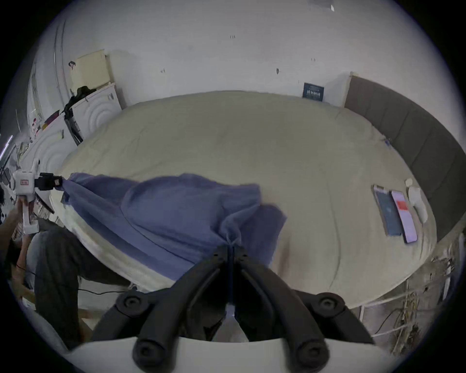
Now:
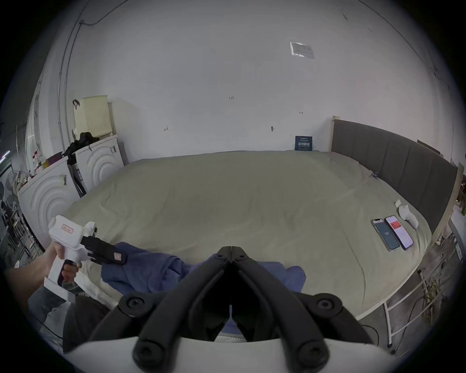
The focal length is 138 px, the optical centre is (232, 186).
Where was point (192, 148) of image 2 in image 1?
[189, 89]
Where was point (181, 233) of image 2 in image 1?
[140, 159]
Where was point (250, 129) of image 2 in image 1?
[253, 70]
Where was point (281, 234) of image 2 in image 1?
[239, 165]
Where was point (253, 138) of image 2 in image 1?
[256, 79]
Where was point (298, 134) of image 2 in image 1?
[308, 81]
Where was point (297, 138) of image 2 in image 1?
[306, 85]
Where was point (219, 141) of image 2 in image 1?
[217, 81]
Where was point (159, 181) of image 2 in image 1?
[145, 118]
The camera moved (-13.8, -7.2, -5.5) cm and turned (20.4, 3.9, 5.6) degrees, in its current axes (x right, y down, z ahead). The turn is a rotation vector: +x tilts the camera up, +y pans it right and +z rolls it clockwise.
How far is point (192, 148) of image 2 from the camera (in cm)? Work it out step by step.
Match in image 1: (189, 89)
Lens distortion: too large to triangulate
Estimated depth ≈ 126.1 cm
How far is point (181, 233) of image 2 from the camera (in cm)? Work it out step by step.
Match in image 1: (140, 159)
Lens distortion: too large to triangulate
Estimated depth ≈ 37.5 cm
